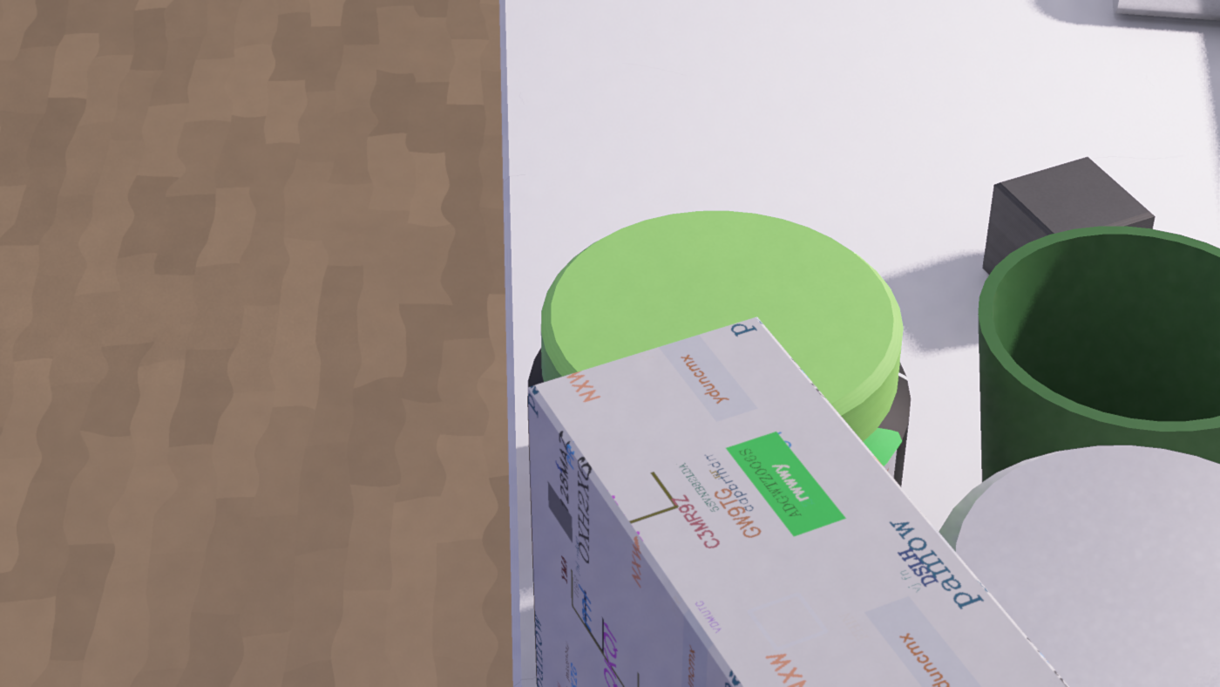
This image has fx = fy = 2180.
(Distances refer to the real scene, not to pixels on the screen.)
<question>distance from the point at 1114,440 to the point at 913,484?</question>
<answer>They're about 11 cm apart.</answer>
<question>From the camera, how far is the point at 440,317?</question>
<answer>I'd estimate 175 cm.</answer>
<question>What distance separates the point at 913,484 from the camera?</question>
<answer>54 cm, roughly.</answer>
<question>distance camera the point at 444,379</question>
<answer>That's 169 cm.</answer>
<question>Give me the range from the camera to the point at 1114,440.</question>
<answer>That's 44 cm.</answer>
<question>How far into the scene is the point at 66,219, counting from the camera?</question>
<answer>It's 185 cm away.</answer>
